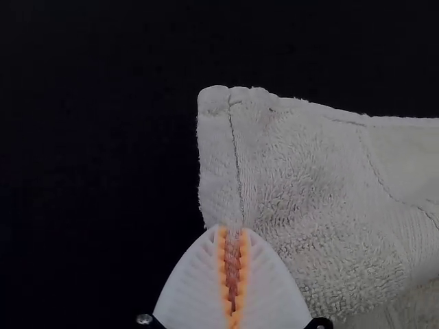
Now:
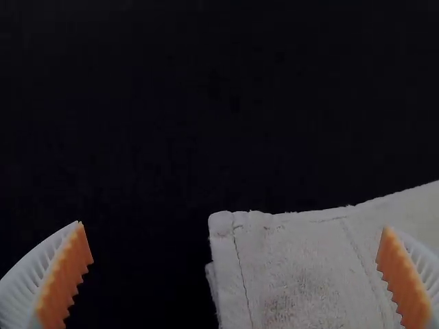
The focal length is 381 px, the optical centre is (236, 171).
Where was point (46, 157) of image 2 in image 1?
[25, 209]
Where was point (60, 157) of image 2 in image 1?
[40, 208]
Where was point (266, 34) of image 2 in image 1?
[274, 14]
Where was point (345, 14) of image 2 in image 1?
out of view
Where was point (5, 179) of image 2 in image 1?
out of view
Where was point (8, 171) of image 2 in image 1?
out of view
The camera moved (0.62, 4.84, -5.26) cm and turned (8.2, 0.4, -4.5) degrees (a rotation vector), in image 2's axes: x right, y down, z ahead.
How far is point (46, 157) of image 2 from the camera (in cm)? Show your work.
In image 1: (25, 209)
Lens distortion: too large to triangulate
Estimated depth ~ 23.5 cm
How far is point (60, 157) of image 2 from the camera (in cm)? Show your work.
In image 1: (40, 208)
Lens distortion: too large to triangulate
Estimated depth ~ 23.6 cm
